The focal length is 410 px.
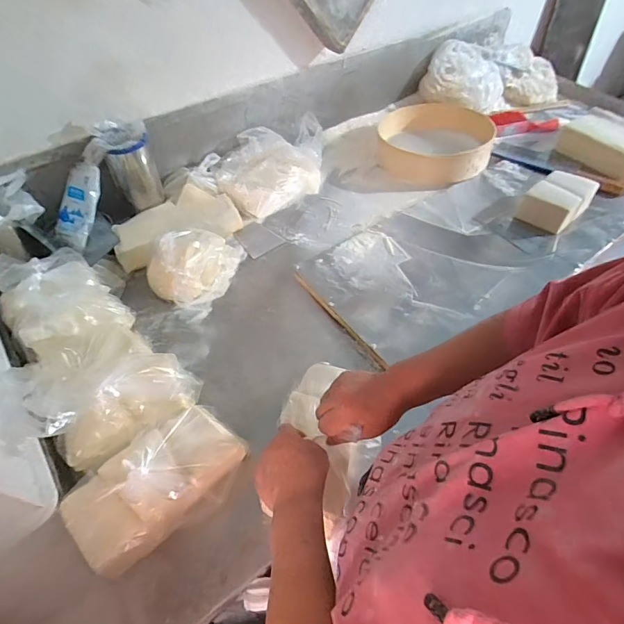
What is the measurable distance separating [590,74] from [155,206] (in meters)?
2.468

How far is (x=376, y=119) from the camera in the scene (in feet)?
4.350

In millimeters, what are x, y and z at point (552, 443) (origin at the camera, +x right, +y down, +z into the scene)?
(133, 73, 225)

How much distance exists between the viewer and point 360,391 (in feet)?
1.592

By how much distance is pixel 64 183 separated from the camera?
844 mm

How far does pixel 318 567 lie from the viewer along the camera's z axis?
352mm

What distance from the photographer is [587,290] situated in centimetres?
34.0

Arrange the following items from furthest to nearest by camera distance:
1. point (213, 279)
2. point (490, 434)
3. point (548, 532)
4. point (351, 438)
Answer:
point (213, 279), point (351, 438), point (490, 434), point (548, 532)

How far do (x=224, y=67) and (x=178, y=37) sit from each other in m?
0.137

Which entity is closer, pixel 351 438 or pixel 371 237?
pixel 351 438

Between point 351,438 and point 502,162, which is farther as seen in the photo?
point 502,162

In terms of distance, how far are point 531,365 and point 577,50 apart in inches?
94.18

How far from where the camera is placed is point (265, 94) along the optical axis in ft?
3.403

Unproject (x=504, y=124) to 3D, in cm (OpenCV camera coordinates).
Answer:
(60.3, -59.0, 127.8)

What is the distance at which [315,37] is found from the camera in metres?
1.080

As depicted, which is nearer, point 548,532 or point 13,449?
point 548,532

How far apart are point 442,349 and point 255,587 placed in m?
0.381

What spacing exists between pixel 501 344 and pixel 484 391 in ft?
0.537

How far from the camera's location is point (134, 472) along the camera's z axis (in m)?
0.497

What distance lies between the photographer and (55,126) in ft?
2.640

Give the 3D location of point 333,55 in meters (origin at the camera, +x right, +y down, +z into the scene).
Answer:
(0.058, -0.701, 1.112)

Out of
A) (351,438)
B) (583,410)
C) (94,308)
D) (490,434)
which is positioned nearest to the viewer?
(583,410)

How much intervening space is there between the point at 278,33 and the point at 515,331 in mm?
1037
